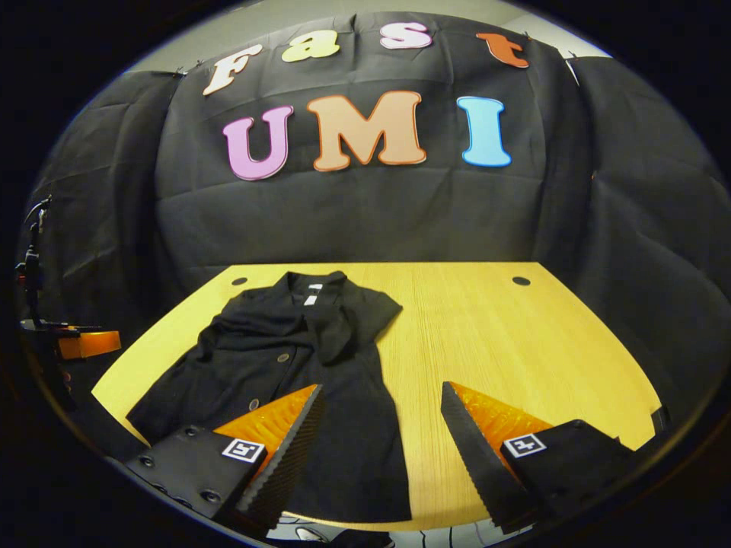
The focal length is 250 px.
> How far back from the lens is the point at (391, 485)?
6.1 in
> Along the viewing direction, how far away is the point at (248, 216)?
32.6 in
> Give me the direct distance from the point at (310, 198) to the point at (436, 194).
16.0 in
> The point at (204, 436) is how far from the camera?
2.4 in
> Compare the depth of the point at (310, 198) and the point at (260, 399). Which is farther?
The point at (310, 198)
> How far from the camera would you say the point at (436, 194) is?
29.1 in
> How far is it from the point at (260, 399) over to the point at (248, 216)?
30.0 in
